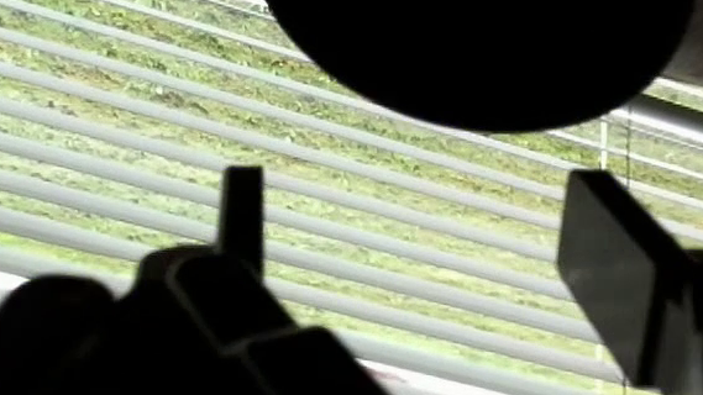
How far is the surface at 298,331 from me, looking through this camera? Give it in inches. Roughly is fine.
Approximately 4 inches.
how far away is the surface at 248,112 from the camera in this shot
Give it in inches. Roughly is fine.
Approximately 20 inches.
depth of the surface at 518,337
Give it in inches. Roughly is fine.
Approximately 23 inches.
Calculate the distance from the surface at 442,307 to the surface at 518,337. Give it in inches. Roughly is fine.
Approximately 2 inches.
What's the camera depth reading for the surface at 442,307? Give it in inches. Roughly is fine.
Approximately 22 inches.
